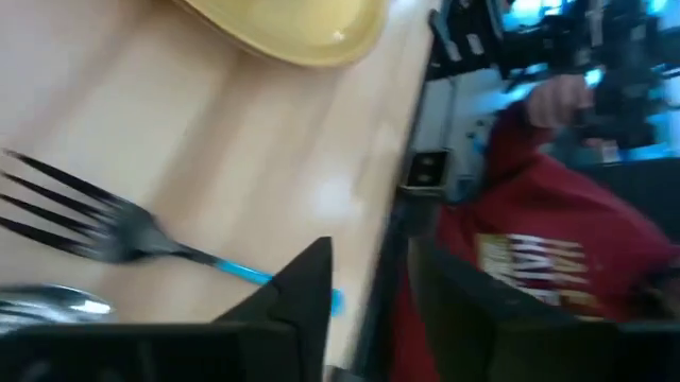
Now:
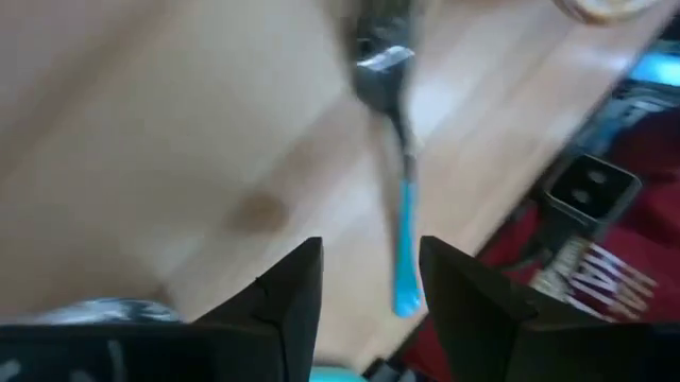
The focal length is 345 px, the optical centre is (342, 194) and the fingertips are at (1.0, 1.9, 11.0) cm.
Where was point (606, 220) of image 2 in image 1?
[445, 185]
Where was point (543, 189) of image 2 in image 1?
[401, 185]
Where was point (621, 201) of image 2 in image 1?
[445, 168]
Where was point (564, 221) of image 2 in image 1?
[424, 199]
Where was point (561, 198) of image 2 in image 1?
[414, 185]
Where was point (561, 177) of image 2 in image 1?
[410, 172]
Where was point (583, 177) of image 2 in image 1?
[421, 165]
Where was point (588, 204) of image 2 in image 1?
[430, 181]
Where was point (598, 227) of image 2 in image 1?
[446, 193]
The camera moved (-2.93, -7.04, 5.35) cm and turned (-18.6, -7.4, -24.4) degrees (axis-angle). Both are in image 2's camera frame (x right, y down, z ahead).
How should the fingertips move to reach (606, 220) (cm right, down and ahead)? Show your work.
In image 1: (445, 185)
Lens distortion: small
Without the rotation = (445, 185) rotated by (18.6, 7.4, 24.4) degrees = (519, 127)
Disparity in y = 127 - 220 = -93 px
Pixels from centre = 127 - 194 = -67 px
Depth = (focal length × move down - pixels from centre × move ahead) / disparity = (345 × (-7.04) - (-67) × 5.35) / (-93) = (-2428.8 - (-358.45)) / (-93) = -2070.35 / (-93) = 22.3 cm
Right of the camera = (x - centre x) × depth / focal length = (606 - 342) × 22.3 / 345 = 17.1 cm
Down from the camera = (y - centre y) × depth / focal length = (220 - 194) × 22.3 / 345 = 1.7 cm
Offset = (right, down, depth) - fingertips = (17.1, 1.7, 22.3) - (1.0, 1.9, 11.0) = (16.1, -0.2, 11.3) cm
Between the fingers? no
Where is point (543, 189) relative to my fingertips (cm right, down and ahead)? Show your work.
In image 1: (401, 185)
Lens distortion: small
Without the rotation = (401, 185) rotated by (18.6, 7.4, 24.4) degrees = (475, 107)
Disparity in y = 107 - 189 = -82 px
Pixels from centre = 107 - 194 = -87 px
Depth = (focal length × move down - pixels from centre × move ahead) / disparity = (345 × (-7.04) - (-87) × 5.35) / (-82) = (-2428.8 - (-465.45)) / (-82) = -1963.35 / (-82) = 23.9 cm
Right of the camera = (x - centre x) × depth / focal length = (543 - 342) × 23.9 / 345 = 13.9 cm
Down from the camera = (y - centre y) × depth / focal length = (189 - 194) × 23.9 / 345 = -0.3 cm
Offset = (right, down, depth) - fingertips = (13.9, -0.3, 23.9) - (1.0, 1.9, 11.0) = (12.9, -2.2, 12.9) cm
Between the fingers? no
